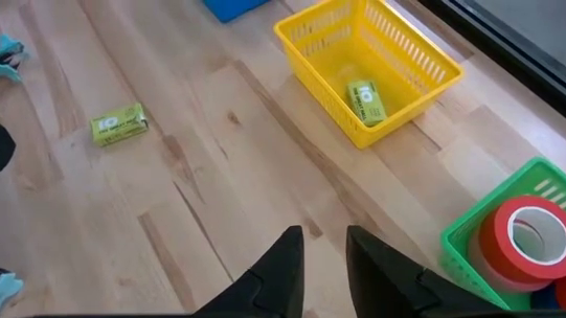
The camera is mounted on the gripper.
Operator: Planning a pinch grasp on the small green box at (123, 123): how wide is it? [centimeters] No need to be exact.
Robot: 3
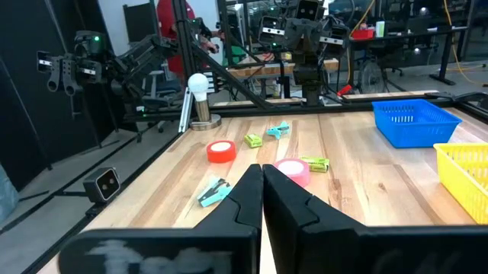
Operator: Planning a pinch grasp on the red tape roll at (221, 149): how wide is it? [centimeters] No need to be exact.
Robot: 6
